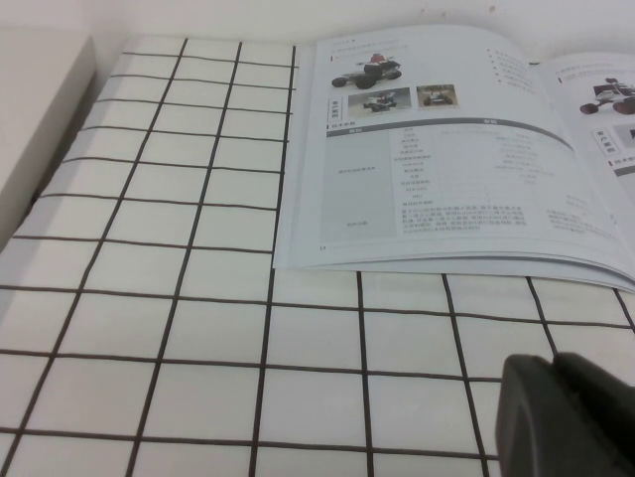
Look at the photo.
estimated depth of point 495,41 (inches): 20.1
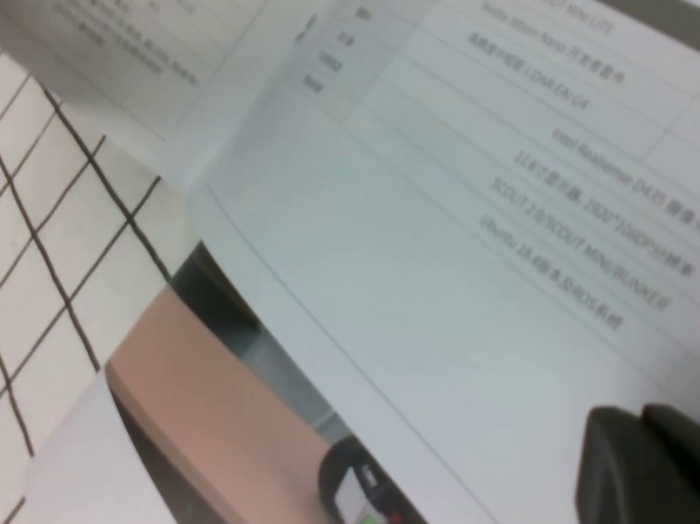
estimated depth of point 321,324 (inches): 7.0
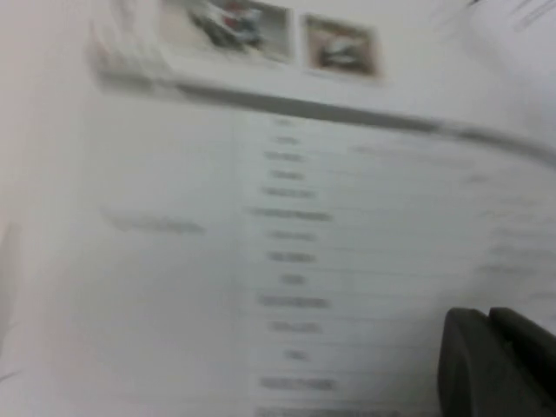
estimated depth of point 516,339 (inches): 3.8
